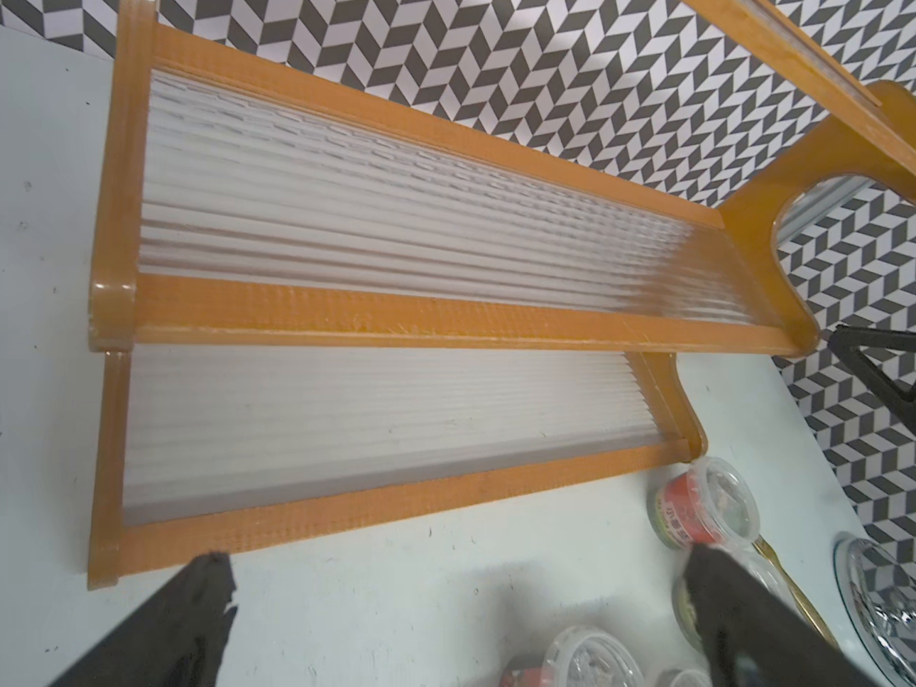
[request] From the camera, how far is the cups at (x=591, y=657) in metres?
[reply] 0.274
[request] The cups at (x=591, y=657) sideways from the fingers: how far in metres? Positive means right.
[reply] 0.090
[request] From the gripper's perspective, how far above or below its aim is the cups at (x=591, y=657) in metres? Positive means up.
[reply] -0.212
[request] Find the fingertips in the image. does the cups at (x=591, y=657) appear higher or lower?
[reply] lower
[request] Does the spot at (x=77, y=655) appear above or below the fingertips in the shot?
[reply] below
